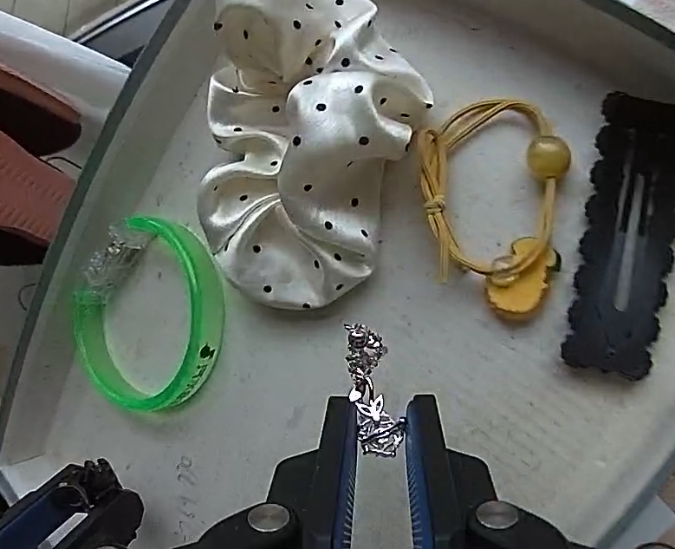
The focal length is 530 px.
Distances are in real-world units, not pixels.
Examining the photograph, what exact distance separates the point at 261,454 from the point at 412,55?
14.8cm

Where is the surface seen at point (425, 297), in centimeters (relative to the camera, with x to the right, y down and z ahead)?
(2.7, 0.7, 16.1)

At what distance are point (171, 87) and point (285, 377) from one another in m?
0.119

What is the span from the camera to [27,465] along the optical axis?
0.774ft

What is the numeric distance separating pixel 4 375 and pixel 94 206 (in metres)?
0.425

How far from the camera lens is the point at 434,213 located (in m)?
0.150

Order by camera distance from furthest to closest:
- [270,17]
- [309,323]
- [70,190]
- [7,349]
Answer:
[7,349], [70,190], [309,323], [270,17]

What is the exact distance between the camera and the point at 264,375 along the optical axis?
184 mm

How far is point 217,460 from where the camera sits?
19.2cm

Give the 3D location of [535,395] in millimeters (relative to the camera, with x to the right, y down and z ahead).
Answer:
(58, 36, 147)

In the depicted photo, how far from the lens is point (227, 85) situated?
6.36 inches

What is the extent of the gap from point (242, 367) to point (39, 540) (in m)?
0.108

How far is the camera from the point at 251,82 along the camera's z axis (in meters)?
0.159

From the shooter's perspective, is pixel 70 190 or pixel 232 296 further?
pixel 70 190

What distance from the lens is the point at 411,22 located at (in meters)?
0.167

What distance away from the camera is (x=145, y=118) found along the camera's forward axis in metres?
0.193

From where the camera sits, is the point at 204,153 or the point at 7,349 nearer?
the point at 204,153
